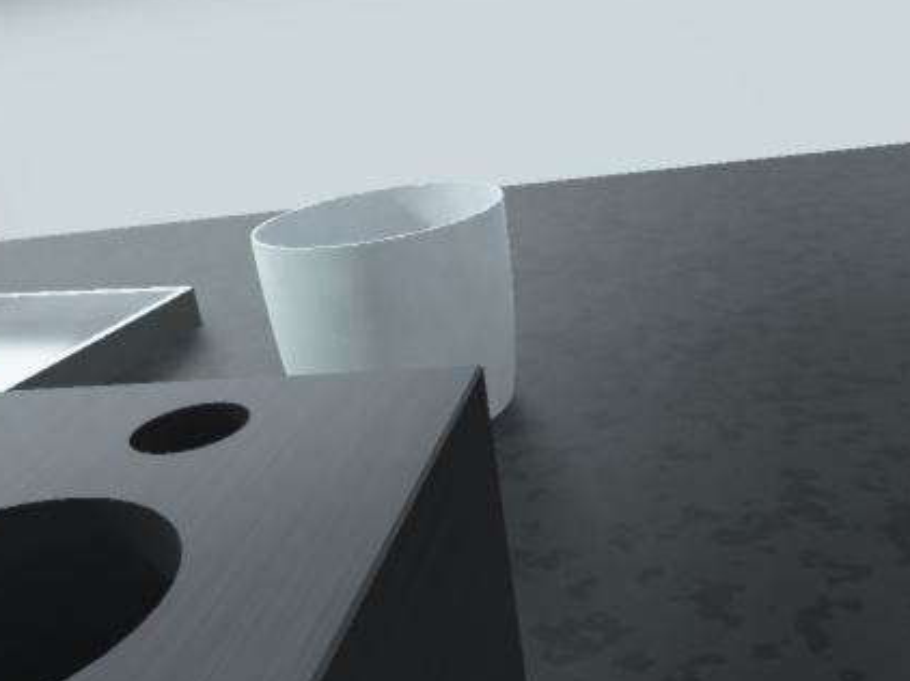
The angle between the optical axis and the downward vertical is 71 degrees.
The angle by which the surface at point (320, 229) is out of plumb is 1 degree.
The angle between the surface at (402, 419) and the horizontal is 0 degrees.
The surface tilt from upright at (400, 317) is 2 degrees.
